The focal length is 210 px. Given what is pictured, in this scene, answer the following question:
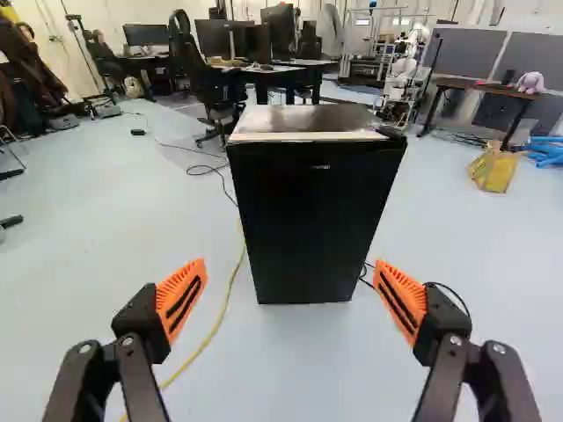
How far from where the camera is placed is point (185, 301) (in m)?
0.146

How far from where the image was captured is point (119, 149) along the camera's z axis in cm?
258.1

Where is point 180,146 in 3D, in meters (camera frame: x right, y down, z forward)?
(-1.346, -0.902, 2.591)

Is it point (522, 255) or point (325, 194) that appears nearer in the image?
point (325, 194)

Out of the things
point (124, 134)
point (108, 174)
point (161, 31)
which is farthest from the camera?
point (161, 31)

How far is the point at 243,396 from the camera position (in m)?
0.752

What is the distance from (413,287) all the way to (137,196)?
212.6 centimetres

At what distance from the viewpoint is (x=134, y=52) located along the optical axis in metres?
4.423

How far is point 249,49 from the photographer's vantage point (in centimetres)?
239.5

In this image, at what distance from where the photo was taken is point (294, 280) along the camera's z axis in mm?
894

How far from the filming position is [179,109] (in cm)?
402.0

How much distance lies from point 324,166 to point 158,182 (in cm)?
190.0

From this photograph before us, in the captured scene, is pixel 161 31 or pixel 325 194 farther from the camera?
pixel 161 31

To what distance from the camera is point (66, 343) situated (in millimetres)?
882

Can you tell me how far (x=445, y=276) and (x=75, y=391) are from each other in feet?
4.810

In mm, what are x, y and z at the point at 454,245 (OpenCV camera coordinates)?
(1056, 169, 1340)

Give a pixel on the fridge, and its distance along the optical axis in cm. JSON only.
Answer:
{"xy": [317, 220], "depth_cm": 68.2}

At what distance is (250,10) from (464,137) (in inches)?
231.56
